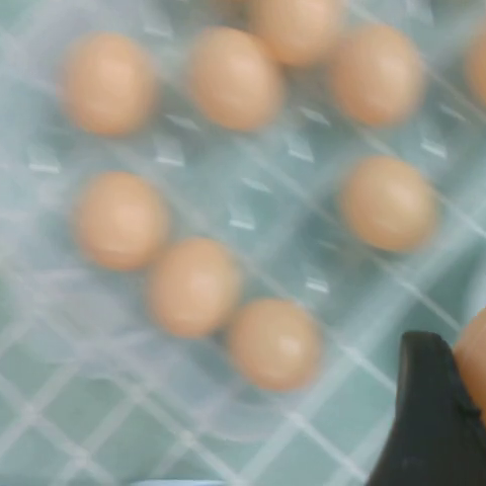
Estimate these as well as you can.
1. Do you know how wide the egg at [122, 213] is? Roughly is fine. Don't use digits.
five centimetres
2. depth from camera for the egg at [122, 213]
Roughly is fine. Don't use digits.
thirty-one centimetres
